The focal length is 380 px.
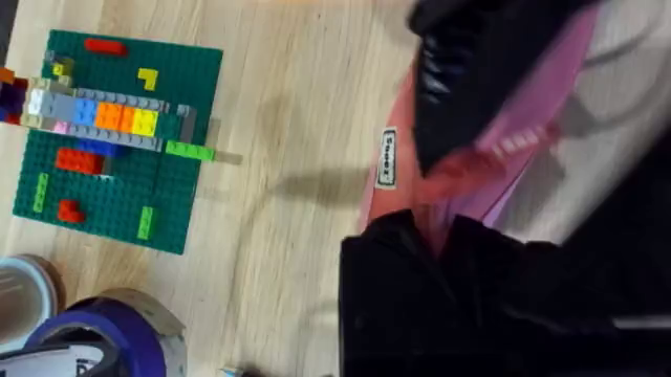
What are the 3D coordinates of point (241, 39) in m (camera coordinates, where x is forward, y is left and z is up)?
(0.294, 0.070, 0.118)

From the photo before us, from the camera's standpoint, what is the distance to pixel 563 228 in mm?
245

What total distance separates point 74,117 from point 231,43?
0.121m

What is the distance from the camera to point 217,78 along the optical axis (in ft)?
0.970

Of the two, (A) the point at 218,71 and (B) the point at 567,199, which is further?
(A) the point at 218,71

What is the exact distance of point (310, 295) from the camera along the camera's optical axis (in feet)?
0.897

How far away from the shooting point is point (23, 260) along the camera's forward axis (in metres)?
0.304

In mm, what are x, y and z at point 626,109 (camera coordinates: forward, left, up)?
(242, -187, 53)

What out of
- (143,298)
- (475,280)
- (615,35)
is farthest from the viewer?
(143,298)

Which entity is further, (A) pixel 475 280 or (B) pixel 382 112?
(B) pixel 382 112

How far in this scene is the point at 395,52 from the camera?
27.1 centimetres

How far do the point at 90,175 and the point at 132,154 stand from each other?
41 mm

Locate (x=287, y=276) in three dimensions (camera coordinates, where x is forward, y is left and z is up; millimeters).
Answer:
(277, 33, -62)

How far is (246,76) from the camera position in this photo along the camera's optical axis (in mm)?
292

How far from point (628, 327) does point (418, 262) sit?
0.226 feet

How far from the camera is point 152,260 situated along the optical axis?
0.979 ft

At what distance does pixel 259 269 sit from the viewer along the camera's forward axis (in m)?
0.282

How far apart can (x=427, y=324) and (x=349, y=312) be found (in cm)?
2.6

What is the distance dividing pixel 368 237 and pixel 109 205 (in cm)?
23.8

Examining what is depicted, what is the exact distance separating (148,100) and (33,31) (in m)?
0.186

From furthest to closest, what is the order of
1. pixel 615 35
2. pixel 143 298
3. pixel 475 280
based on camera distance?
pixel 143 298
pixel 615 35
pixel 475 280

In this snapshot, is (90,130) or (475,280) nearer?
(475,280)

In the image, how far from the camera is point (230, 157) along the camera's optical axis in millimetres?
291
